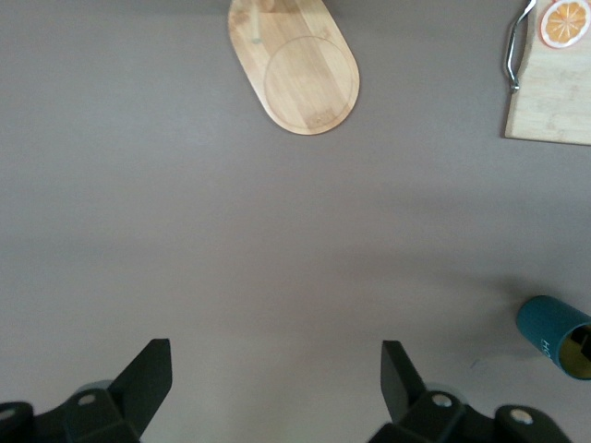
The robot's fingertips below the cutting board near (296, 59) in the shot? Yes.
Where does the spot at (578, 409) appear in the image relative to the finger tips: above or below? The spot at (578, 409) appears below the finger tips in the image.
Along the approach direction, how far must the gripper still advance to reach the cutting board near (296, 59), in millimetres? About 342 mm, forward only.
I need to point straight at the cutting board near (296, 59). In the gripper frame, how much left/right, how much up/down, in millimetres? It's 8 mm right and 258 mm up.
